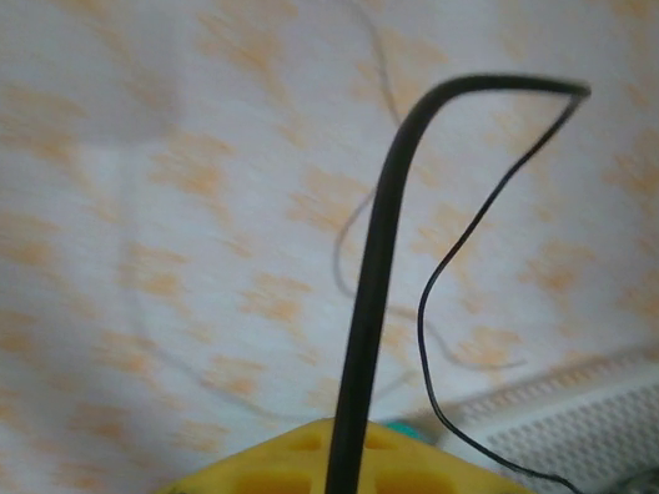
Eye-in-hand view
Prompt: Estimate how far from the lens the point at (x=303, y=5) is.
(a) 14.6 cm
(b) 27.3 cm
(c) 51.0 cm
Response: b

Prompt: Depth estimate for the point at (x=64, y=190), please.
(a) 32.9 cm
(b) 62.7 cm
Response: a

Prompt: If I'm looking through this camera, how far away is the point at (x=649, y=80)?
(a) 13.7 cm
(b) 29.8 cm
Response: b

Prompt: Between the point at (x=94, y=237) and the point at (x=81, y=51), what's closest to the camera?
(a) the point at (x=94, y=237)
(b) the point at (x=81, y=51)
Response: b

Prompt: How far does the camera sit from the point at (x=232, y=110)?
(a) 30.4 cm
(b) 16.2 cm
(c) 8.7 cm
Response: a

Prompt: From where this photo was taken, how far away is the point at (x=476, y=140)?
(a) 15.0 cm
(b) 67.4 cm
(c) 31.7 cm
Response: c

